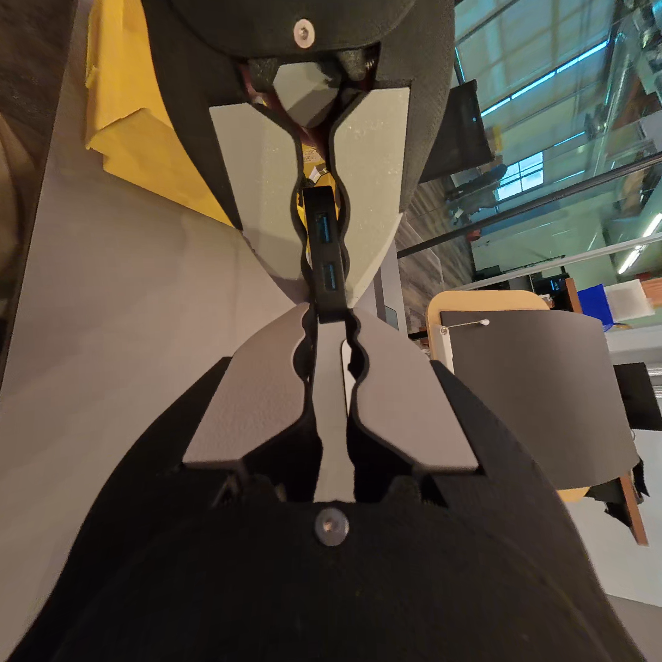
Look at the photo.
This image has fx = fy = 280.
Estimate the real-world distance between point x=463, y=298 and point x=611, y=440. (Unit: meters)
0.358 meters

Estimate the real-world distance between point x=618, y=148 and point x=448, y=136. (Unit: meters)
4.388 meters

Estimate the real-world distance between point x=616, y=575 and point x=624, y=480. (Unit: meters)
3.504 meters

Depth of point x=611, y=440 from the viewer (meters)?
0.497 meters

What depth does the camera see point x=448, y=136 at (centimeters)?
118.8 centimeters

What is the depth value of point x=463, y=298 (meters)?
0.495 meters

